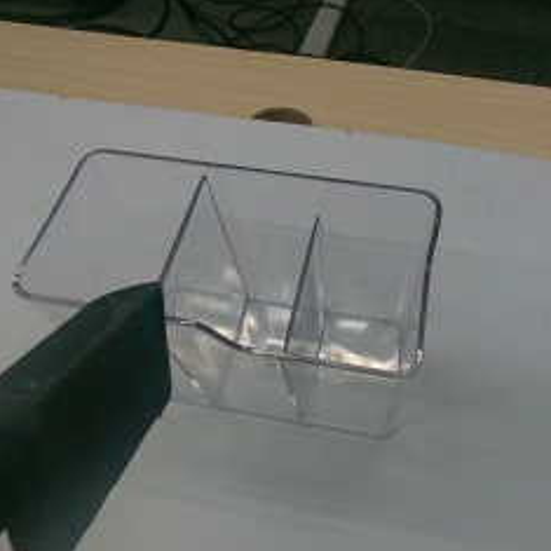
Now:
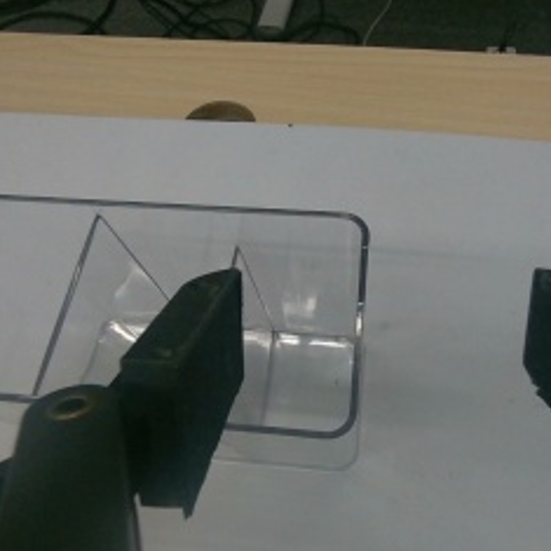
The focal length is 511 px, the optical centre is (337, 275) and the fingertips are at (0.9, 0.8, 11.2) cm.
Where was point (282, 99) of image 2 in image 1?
[338, 110]
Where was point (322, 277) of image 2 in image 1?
[386, 258]
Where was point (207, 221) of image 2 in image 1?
[296, 191]
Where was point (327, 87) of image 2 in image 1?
[380, 103]
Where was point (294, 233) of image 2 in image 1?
[373, 209]
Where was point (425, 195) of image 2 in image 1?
[471, 205]
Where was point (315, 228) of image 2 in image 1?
[394, 205]
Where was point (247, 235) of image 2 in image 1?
[327, 210]
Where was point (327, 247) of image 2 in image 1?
[399, 225]
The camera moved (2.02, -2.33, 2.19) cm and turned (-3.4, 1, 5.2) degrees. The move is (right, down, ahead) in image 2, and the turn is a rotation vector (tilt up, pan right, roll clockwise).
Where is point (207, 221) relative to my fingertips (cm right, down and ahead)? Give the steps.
Match in image 1: (296, 191)
Lens distortion: small
Corrected for the turn = (296, 191) rotated by (3.4, -1, -5.2) degrees = (278, 164)
Disparity in x = 278 - 207 = 71 px
Pixels from centre = 278 - 337 = -59 px
Depth = (focal length · move right - pixels from centre · move ahead) / disparity = (511 · 2.02 - (-59) · 2.19) / 71 = (1032.22 - (-129.21)) / 71 = 1161.43 / 71 = 16.4 cm
Right of the camera = (x - centre x) · depth / focal length = (207 - 337) · 16.4 / 511 = -4.2 cm
Down from the camera = (y - centre y) · depth / focal length = (221 - 275) · 16.4 / 511 = -1.7 cm
Offset = (right, down, depth) - fingertips = (-4.2, -1.7, 16.4) - (0.9, 0.8, 11.2) = (-5.1, -2.5, 5.2) cm
If I closed now, would that point be between the fingertips? no
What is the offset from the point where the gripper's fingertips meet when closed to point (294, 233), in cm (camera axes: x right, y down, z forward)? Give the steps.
Match in image 1: (373, 209)
Lens distortion: small
Corrected for the turn = (373, 209) rotated by (3.4, -1, -5.2) degrees = (357, 175)
Disparity in x = 357 - 294 = 63 px
Pixels from centre = 357 - 337 = 20 px
Depth = (focal length · move right - pixels from centre · move ahead) / disparity = (511 · 2.02 - 20 · 2.19) / 63 = (1032.22 - 43.8) / 63 = 988.42 / 63 = 15.7 cm
Right of the camera = (x - centre x) · depth / focal length = (294 - 337) · 15.7 / 511 = -1.3 cm
Down from the camera = (y - centre y) · depth / focal length = (233 - 275) · 15.7 / 511 = -1.3 cm
Offset = (right, down, depth) - fingertips = (-1.3, -1.3, 15.7) - (0.9, 0.8, 11.2) = (-2.2, -2.1, 4.5) cm
If I closed now, would that point be between the fingertips? no
